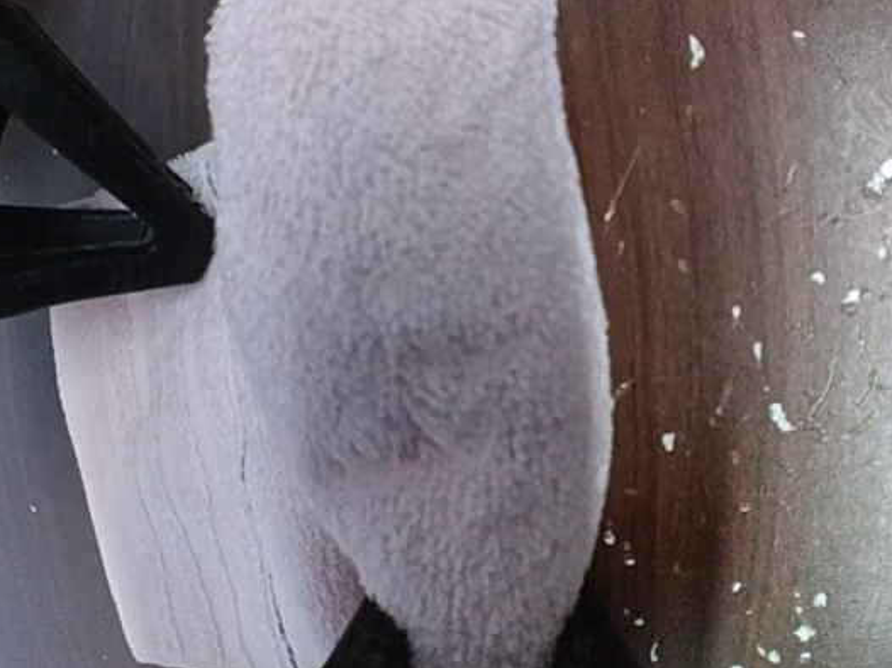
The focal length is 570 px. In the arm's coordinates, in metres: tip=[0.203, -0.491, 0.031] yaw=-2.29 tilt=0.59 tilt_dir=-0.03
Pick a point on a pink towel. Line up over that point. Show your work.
Pink towel: at (368, 411)
Where the gripper would land: (516, 543)
Error right in the image: about -0.018 m
Error up in the image: about 0.032 m
Image right, in the arm's axes = (cos(yaw), sin(yaw)) = (cos(-2.29), sin(-2.29)) = (-0.659, -0.752)
Image up, in the arm's axes = (-sin(yaw), cos(yaw)) = (0.752, -0.659)
Move = error right * image right + error up * image up = -0.018 * (-0.659, -0.752) + 0.032 * (0.752, -0.659) = (0.036, -0.008) m
New position = tip + move = (0.203, -0.491) + (0.036, -0.008) = (0.239, -0.499) m
Distance to move = sqrt(0.036^2 + (-0.008)^2) = 0.037 m
Already lined up (within 0.02 m)? 0.037 >= 0.02, so no
